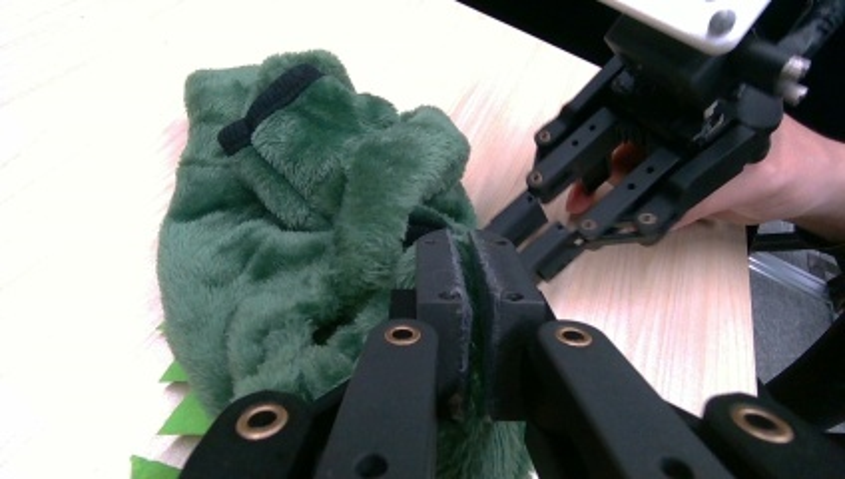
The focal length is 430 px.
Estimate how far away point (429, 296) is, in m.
0.082
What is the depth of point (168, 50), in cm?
26.6
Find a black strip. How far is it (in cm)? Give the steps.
Position in the image: (270, 106)
Edge pixels: (224, 147), (309, 66)
Apparent size = sqrt((309 - 224)**2 + (147 - 66)**2) = 117 px
Actual size ~ 5.0 cm
Distance from the camera = focal length * actual size / apparent size = 430 * 5.0 / 117 = 18.4 cm
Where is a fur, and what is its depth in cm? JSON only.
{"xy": [399, 188], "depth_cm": 15.0}
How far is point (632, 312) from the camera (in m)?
0.229
